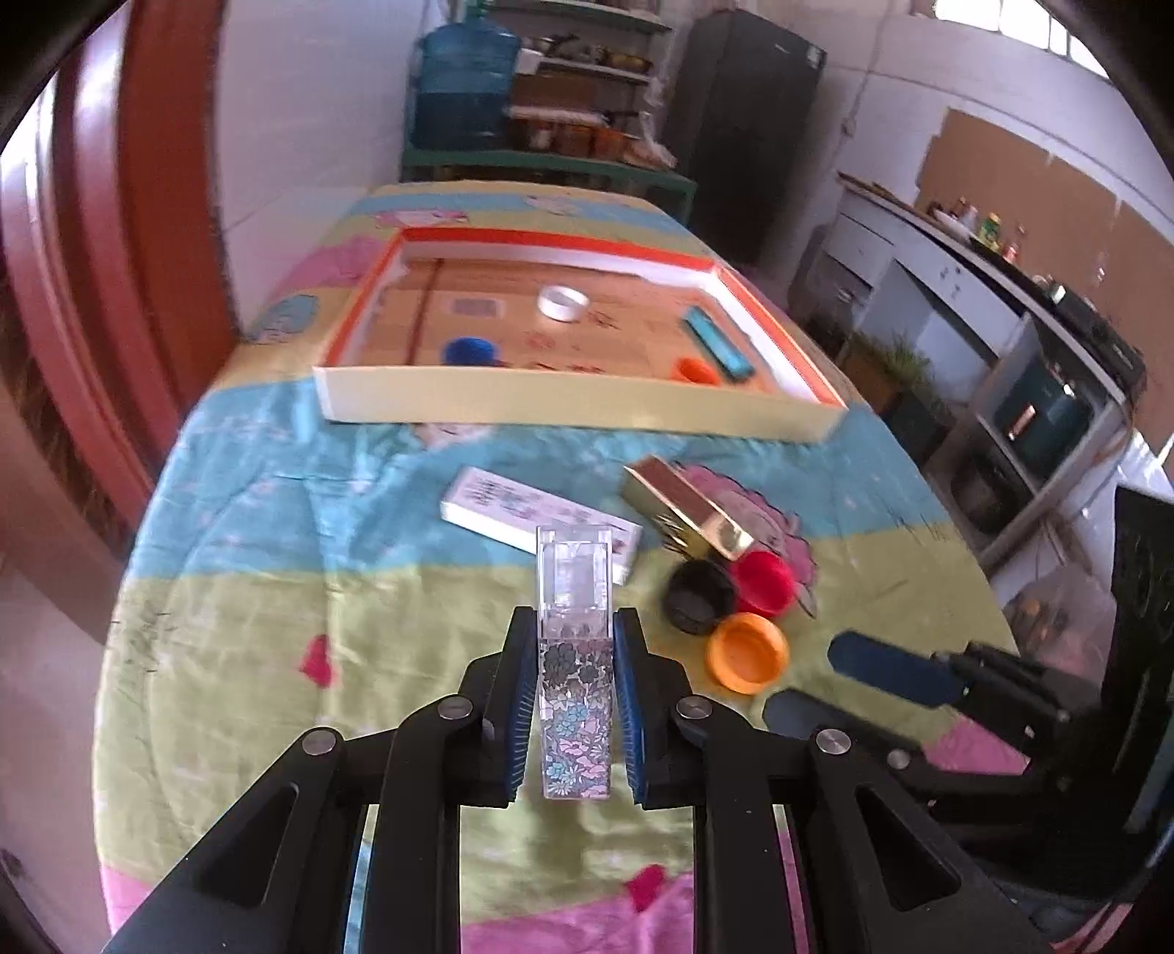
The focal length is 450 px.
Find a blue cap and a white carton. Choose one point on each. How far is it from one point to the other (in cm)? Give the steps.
Blue cap: at (470, 351), depth ≈ 23.6 cm
White carton: at (514, 511), depth ≈ 17.7 cm
Difference across the image ≈ 9.3 cm
Depth difference = 23.6 - 17.7 = 5.9 cm
Straight-line distance = sqrt(difference across the image^2 + depth difference^2) = sqrt(9.3^2 + 5.9^2) = 11.0 cm
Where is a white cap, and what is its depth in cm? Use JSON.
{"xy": [562, 301], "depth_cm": 30.0}
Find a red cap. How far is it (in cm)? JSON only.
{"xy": [767, 584], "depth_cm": 18.0}
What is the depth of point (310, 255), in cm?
35.0
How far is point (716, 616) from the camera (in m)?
0.163
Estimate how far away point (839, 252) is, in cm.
123.0
